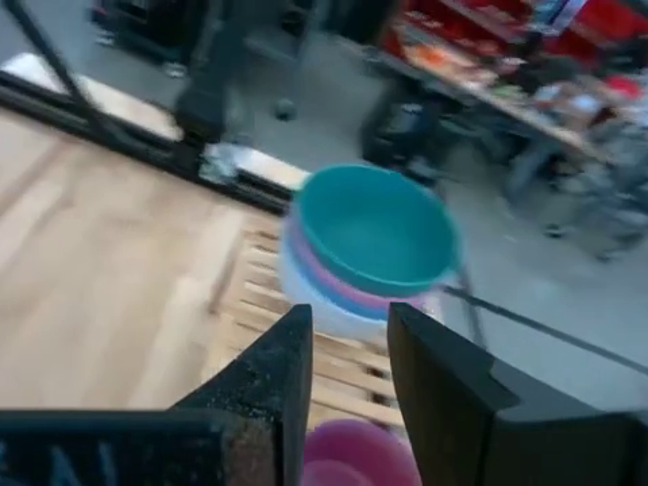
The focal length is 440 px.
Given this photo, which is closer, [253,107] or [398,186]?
[398,186]

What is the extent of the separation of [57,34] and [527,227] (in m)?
3.41

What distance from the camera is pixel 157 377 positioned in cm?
49.3

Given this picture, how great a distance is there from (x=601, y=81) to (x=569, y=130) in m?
0.87

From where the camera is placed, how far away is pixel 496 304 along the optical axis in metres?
2.50

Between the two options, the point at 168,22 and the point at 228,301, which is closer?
the point at 228,301

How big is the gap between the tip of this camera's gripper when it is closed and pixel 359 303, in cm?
23.6

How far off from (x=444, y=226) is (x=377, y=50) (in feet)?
13.73

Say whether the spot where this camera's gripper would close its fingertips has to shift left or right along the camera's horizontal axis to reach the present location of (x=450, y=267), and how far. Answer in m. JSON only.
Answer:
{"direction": "right", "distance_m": 0.096}

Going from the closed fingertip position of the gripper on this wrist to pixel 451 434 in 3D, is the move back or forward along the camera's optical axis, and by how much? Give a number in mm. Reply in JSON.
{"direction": "back", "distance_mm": 38}

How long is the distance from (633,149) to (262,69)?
2732 millimetres

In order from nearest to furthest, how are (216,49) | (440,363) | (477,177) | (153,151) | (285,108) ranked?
(440,363), (216,49), (153,151), (285,108), (477,177)

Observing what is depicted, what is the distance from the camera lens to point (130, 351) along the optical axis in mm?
500

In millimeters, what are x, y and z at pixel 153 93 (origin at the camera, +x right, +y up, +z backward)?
(-961, 838, -2412)

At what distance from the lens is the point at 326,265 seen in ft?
1.09

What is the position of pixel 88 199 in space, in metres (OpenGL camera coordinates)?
(-0.347, 0.065, -0.626)

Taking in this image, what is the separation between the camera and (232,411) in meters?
0.06

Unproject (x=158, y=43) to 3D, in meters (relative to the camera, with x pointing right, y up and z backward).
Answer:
(-1.028, 1.236, -2.664)

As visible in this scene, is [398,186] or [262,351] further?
[398,186]

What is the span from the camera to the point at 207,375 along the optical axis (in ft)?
1.12

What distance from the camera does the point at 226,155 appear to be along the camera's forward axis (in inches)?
30.89

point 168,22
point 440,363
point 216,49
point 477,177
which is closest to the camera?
point 440,363

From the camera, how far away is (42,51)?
2.018 feet

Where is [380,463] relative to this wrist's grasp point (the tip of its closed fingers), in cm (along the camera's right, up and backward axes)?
(3.3, -13.4, -19.4)

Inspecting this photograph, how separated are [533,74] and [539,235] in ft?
3.88

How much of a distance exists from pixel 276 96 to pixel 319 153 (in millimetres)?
633

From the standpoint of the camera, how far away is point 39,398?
0.42 m
